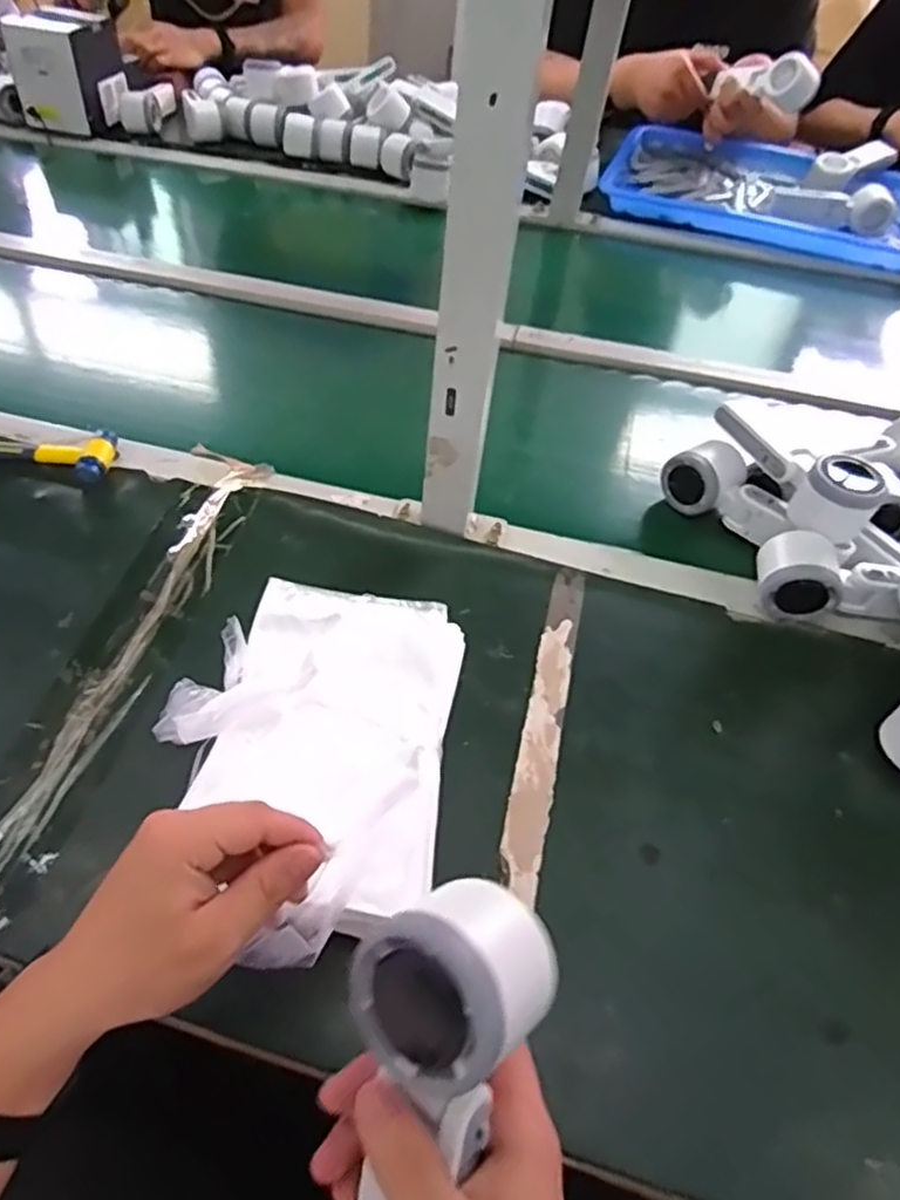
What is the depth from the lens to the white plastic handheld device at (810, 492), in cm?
63.2
